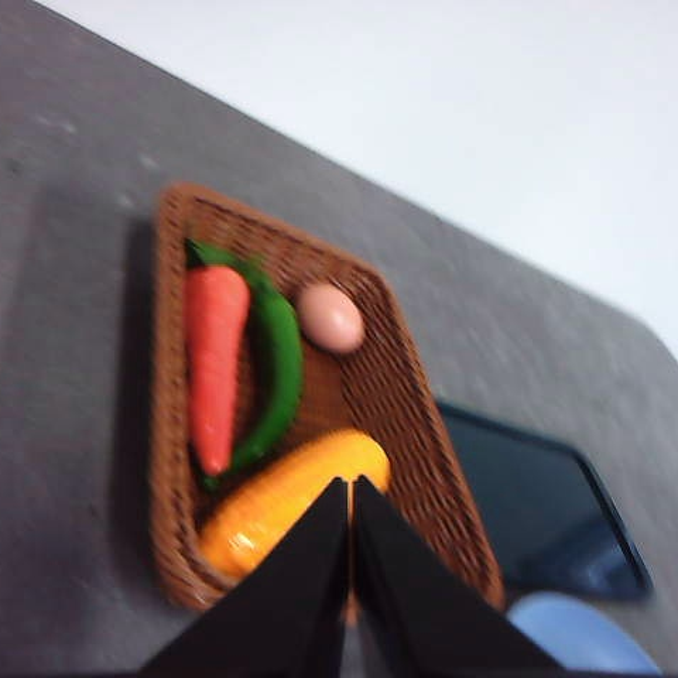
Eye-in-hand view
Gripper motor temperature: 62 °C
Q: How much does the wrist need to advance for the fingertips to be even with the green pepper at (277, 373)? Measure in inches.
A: 10.2 inches.
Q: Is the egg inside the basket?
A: Yes, the egg is inside the basket.
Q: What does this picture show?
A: A brown woven basket on a grey surface holds a red-orange carrot, a green pepper, a pinkish egg and a yellow corn cob, with a dark tray-like object and something light blue nearby and a dark gripper at the bottom edge.
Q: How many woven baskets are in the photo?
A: There is one woven basket.
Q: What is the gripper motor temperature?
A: The gripper motor temperature is 62 °C.
